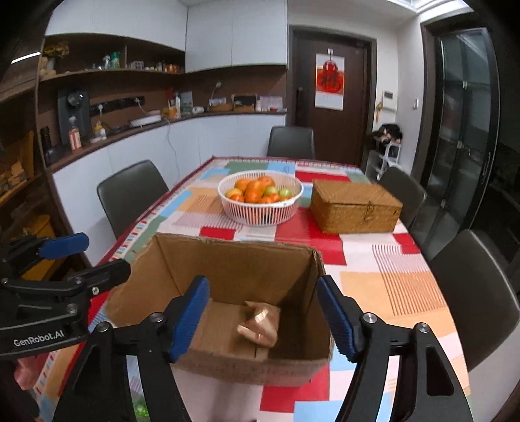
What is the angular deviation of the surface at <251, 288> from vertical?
1°
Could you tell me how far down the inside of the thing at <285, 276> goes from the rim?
5.7 inches
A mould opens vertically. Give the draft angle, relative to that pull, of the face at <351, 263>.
90°
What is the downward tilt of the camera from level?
30°
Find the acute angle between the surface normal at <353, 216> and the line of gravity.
89°
